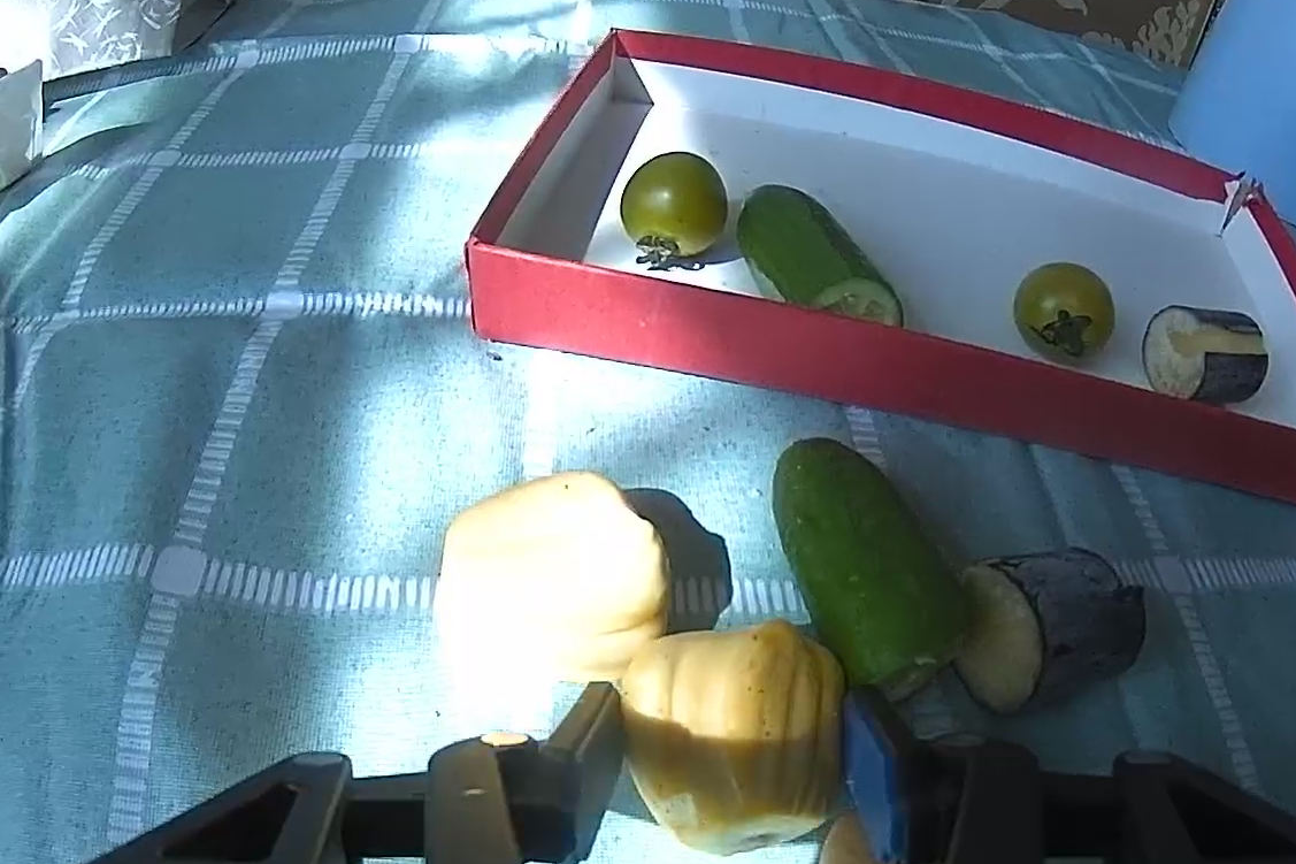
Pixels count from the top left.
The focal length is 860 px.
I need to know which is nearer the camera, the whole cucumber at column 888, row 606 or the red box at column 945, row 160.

the whole cucumber

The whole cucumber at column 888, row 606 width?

3.0 centimetres

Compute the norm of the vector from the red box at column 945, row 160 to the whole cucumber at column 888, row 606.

26.6 centimetres

